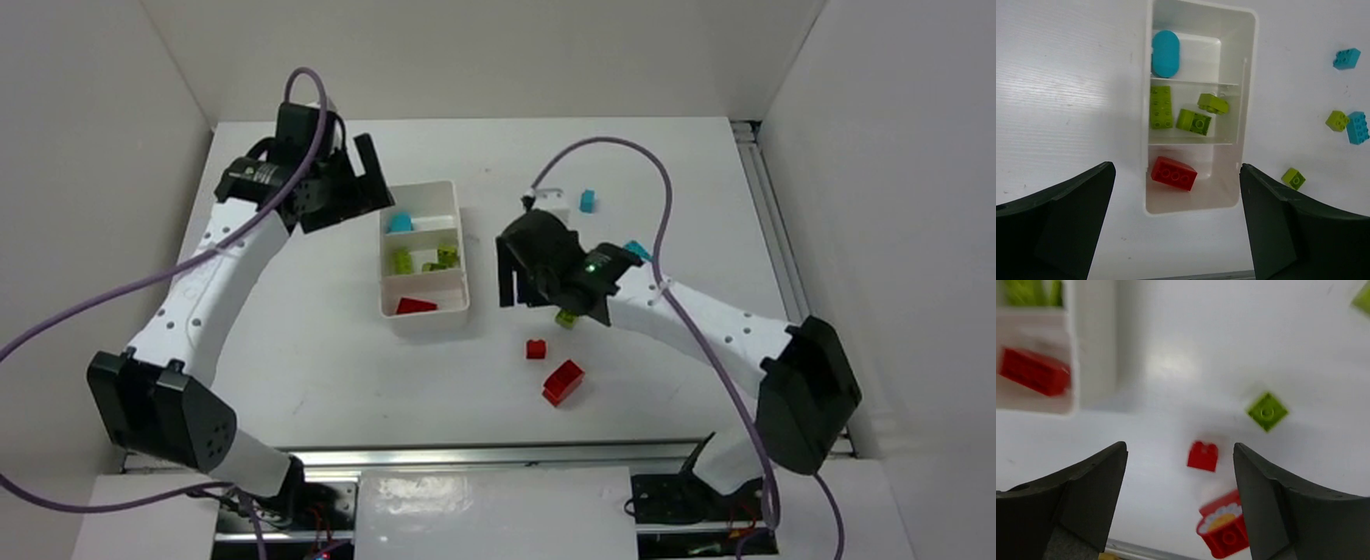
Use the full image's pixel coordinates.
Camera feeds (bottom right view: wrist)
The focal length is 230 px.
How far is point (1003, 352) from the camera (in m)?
0.239
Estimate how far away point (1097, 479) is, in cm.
10.3
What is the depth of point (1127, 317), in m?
0.260
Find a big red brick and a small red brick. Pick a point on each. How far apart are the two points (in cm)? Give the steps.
Big red brick: at (1226, 533), depth ≈ 22.6 cm
Small red brick: at (1202, 456), depth ≈ 24.4 cm
Offset in the image plane ≈ 7.8 cm
Depth offset = 24.4 - 22.6 = 1.8 cm
Total distance = √(offset in the image plane² + depth offset²) = √(7.8² + 1.8²) = 8.0 cm
